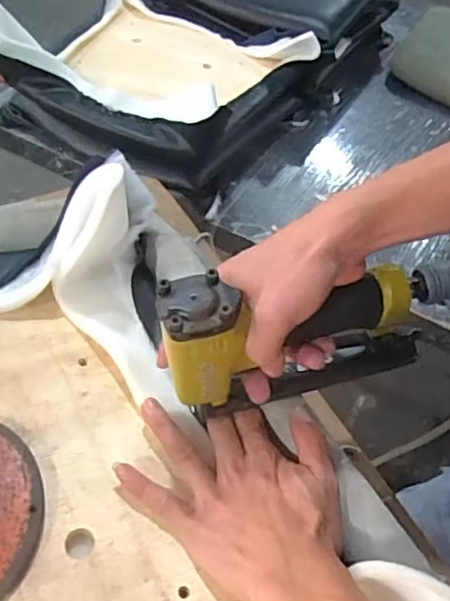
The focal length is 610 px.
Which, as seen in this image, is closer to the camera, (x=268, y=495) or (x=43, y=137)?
(x=268, y=495)

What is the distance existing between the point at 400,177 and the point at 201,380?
7.09 inches

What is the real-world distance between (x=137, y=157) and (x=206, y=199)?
14.8 cm

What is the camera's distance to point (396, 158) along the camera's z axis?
132.0 cm

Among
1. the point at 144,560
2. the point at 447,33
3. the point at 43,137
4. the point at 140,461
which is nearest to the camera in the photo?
the point at 144,560

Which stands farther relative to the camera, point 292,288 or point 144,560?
point 144,560

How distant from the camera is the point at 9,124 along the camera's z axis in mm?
1198

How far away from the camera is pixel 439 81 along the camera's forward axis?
1.483 metres

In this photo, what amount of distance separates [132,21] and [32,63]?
1.042 ft

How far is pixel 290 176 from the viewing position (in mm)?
1215

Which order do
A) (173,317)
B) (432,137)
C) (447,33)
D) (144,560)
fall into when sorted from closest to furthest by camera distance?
(173,317) < (144,560) < (432,137) < (447,33)

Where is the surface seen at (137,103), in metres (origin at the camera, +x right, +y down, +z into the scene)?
(-0.159, -0.356, 1.078)

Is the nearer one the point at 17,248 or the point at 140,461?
the point at 140,461

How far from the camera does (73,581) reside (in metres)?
0.399

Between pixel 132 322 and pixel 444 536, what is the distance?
40.7 centimetres

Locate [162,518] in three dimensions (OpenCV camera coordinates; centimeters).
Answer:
(-4.3, 14.9, 42.7)

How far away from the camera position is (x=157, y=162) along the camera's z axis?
1093 mm

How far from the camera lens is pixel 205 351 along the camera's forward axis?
381mm

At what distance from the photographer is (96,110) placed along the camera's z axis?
3.504 feet

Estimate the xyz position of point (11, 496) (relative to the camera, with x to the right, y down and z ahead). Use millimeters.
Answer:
(-144, 131, 417)

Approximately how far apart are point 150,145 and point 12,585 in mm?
826

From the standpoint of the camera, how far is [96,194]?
19.63 inches

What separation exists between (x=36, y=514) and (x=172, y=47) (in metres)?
1.053
